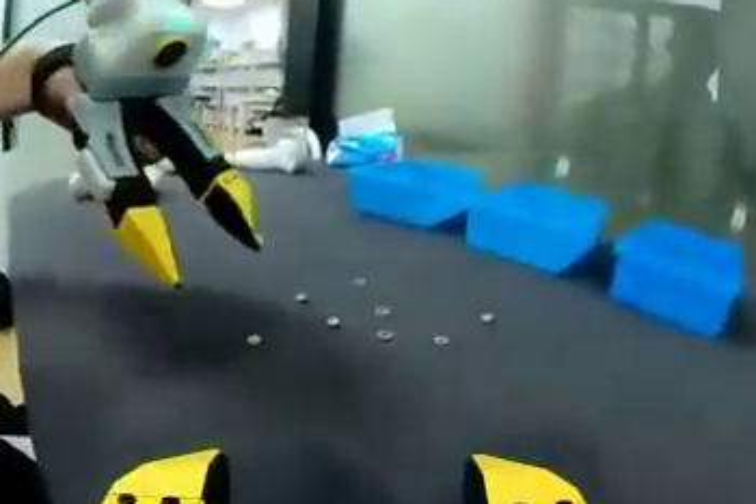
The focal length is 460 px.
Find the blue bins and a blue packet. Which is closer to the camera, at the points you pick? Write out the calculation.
Blue bins: at (541, 226), depth ≈ 40.6 cm
Blue packet: at (361, 150), depth ≈ 83.6 cm
Depths: 40.6 < 83.6
Closer to the camera: blue bins
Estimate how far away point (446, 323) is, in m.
0.31
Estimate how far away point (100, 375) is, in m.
0.22
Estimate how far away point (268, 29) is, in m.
1.29
